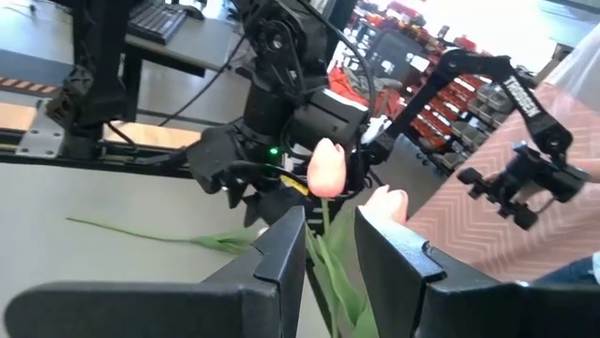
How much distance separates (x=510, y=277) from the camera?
5.490 ft

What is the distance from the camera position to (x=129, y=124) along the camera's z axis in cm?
64.8

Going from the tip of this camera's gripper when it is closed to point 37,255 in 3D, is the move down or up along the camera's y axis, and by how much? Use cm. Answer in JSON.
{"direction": "down", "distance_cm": 8.7}

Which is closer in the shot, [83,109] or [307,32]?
[307,32]

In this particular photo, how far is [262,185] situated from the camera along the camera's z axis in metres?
0.364

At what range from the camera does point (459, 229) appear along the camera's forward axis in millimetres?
1936

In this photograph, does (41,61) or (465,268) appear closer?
(465,268)

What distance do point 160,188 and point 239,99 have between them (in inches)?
97.15

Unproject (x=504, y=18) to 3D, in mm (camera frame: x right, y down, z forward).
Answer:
(2380, -1804, 3529)

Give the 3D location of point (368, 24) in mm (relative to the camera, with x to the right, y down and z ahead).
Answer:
(799, -1765, 3631)

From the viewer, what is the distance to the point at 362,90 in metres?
2.682

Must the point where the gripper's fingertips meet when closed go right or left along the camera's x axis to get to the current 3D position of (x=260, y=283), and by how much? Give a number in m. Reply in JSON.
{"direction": "left", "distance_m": 0.018}

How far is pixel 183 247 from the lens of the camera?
0.474 metres

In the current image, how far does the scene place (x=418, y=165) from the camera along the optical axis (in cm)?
345.1

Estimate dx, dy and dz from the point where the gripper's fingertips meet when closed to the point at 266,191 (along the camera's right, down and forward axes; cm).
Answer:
(-5.2, 0.3, 25.0)

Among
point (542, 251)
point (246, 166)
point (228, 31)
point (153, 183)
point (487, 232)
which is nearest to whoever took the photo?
point (246, 166)

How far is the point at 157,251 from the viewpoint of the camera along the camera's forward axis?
0.451 metres

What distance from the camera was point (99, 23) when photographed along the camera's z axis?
1.279 feet

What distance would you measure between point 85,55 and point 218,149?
254mm

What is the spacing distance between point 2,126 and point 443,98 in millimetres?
3907

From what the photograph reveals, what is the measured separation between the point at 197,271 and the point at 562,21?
4956 mm

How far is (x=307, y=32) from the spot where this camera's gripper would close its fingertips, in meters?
0.234

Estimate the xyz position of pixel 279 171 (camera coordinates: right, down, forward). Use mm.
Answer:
(-27, -1, 358)

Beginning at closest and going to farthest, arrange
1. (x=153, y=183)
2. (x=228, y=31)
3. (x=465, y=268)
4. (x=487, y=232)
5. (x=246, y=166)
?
(x=465, y=268), (x=246, y=166), (x=153, y=183), (x=228, y=31), (x=487, y=232)

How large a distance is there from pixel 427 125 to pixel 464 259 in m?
2.247

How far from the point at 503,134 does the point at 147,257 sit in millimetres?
2003
